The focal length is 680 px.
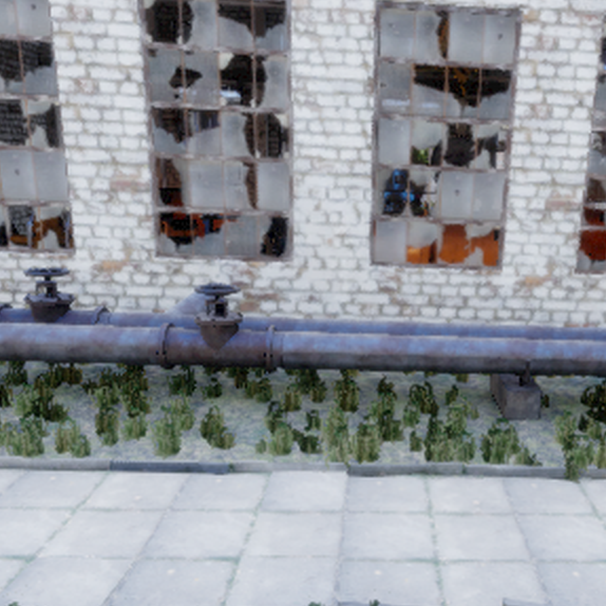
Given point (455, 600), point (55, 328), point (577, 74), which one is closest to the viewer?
point (455, 600)

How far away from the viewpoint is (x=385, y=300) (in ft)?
48.6

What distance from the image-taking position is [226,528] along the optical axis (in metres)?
7.40

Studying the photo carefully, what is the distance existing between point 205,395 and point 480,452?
16.1 feet

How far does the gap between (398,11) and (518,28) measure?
2.50 meters

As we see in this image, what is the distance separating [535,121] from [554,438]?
7.24m

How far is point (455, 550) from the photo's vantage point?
22.1 feet

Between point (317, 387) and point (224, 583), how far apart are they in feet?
17.8

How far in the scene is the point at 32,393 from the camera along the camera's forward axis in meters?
11.0

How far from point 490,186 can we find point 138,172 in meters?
21.8

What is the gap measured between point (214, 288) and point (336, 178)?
4585 millimetres

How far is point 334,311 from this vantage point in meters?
15.0

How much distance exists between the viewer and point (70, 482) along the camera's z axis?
28.5 ft

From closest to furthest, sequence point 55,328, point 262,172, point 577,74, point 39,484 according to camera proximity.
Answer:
1. point 39,484
2. point 55,328
3. point 577,74
4. point 262,172

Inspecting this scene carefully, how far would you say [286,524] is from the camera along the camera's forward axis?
7.43 meters

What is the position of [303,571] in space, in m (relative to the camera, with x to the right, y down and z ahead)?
(0.02, 2.63, 6.44)

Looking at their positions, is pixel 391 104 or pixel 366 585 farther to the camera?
pixel 391 104

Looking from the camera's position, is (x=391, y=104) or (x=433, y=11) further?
(x=391, y=104)

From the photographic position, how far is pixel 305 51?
555 inches

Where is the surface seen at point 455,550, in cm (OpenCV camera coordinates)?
(161, 262, 673)

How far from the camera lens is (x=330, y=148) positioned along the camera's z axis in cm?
1437

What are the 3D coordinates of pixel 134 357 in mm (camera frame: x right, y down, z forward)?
(-2467, 910, 10964)
